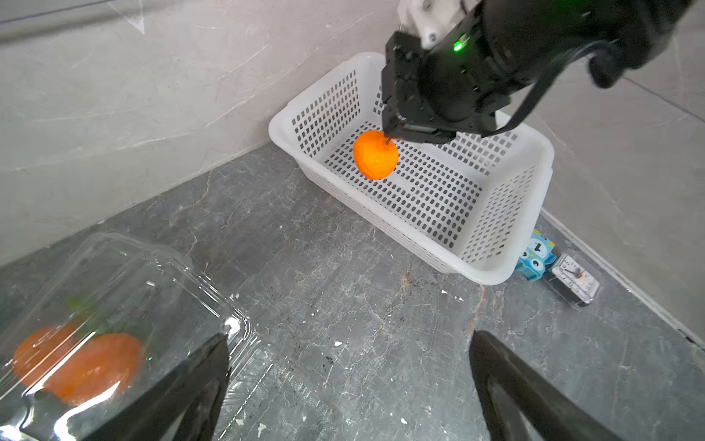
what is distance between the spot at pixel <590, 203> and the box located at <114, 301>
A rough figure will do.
The direct distance between the spot at pixel <590, 203> and the box located at <114, 301> works out to 0.72 m.
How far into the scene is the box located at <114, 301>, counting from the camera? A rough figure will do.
Measured from the camera, the box located at <114, 301> is 0.31 m away.
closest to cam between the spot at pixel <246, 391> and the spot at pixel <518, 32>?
Of the spot at pixel <246, 391> and the spot at pixel <518, 32>, the camera is closer to the spot at pixel <518, 32>.
